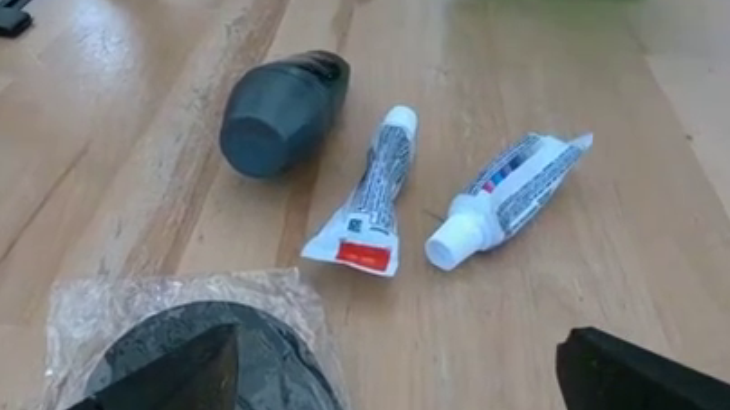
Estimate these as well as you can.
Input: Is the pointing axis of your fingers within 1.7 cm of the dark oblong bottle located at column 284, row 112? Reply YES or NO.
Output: NO
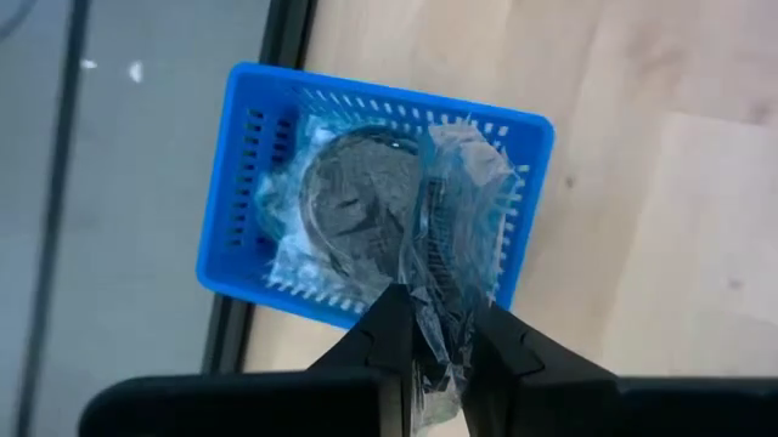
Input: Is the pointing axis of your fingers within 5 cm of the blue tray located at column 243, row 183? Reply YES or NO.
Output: NO
